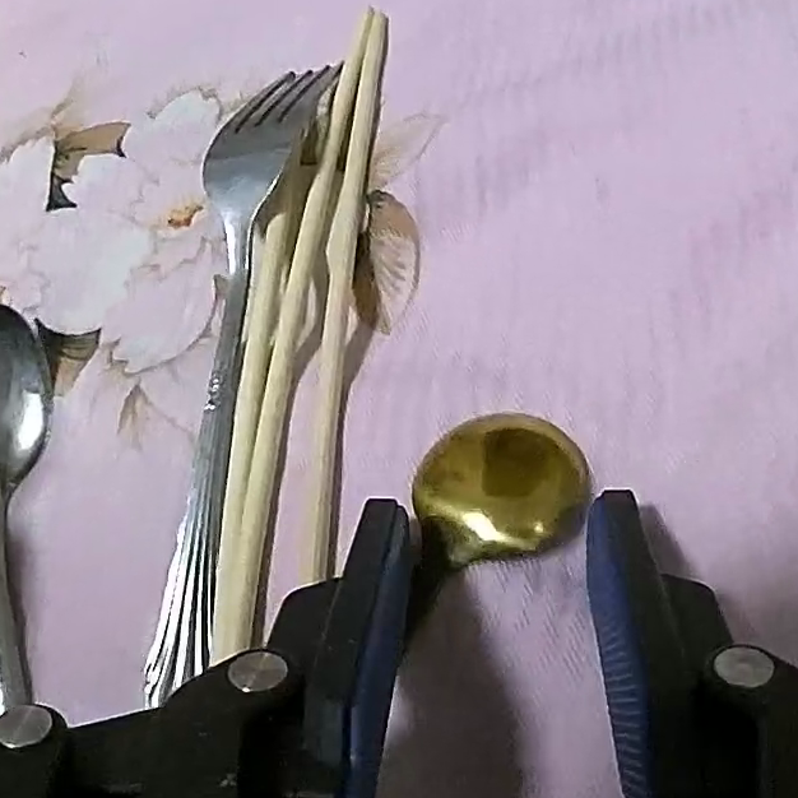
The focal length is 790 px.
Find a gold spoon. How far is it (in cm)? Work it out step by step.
Location: (502, 478)
Endpoints: (487, 415), (514, 557)
Apparent span = √((514 - 487)² + (557 - 415)²) = 145 px
True span ≈ 2.4 cm
Depth = focal length × true span / apparent span = 790 × 2.4 / 145 = 13.1 cm
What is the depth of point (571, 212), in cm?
16.0
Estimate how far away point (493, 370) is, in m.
0.148
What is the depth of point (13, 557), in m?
0.157
